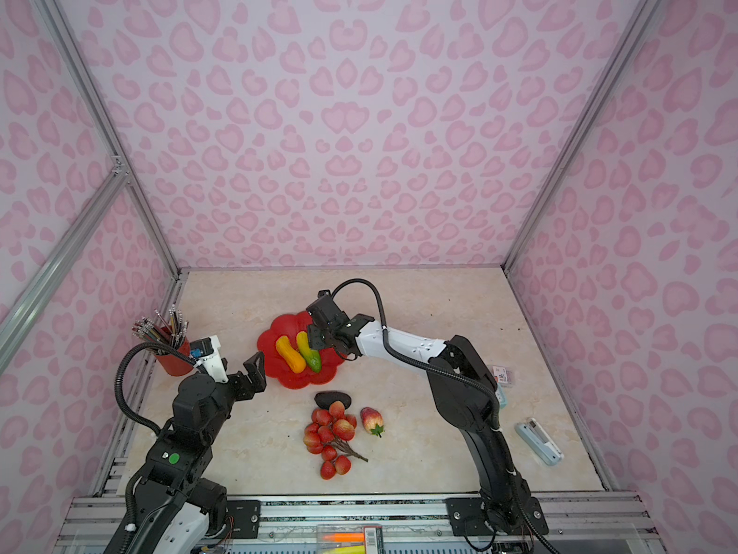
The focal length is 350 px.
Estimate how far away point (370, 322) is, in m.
0.715
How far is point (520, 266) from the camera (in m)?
1.213
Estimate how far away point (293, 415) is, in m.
0.901
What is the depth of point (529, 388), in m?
0.948
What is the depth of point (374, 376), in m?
0.967
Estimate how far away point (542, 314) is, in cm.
111.0
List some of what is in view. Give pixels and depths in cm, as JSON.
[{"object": "small pink card", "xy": [500, 375], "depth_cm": 94.0}, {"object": "grey white stapler", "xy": [531, 430], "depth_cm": 84.8}]
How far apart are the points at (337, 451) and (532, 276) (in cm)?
84.8
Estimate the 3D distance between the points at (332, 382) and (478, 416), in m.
0.424
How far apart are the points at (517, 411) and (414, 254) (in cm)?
59.0
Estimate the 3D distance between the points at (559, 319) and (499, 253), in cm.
31.4
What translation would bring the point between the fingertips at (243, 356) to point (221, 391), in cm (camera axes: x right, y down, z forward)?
-1.3, 4.4, -11.7
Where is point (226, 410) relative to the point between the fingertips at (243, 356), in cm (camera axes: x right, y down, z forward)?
0.0, 7.6, -12.9
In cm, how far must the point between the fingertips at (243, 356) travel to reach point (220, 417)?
16.8
